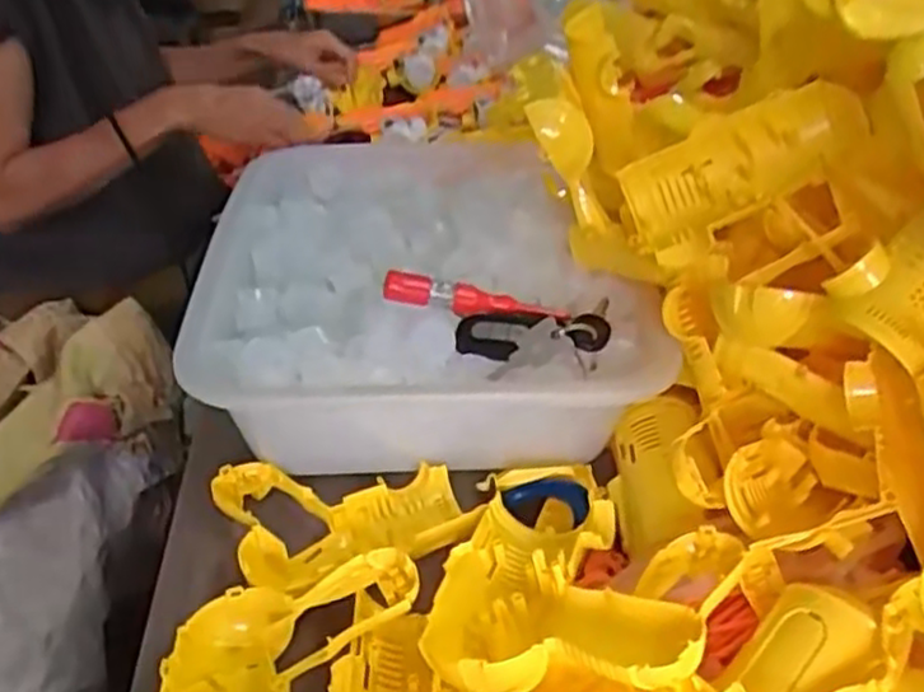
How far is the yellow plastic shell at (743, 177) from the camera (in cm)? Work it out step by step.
Endpoints: (629, 215), (858, 99)
Real size ~ 14.4 cm
Size in the image = sqrt((858 - 629)**2 + (215 - 99)**2) = 257 px
Focal length ~ 870 px
Distance from the camera = focal length * real size / size in the image = 870 * 14.4 / 257 = 48.7 cm
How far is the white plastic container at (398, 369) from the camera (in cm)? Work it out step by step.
Endpoints: (173, 369), (681, 350)
Real size ~ 38.0 cm
Size in the image = sqrt((681 - 173)**2 + (369 - 350)**2) = 508 px
Distance from the camera = focal length * real size / size in the image = 870 * 38.0 / 508 = 65.1 cm
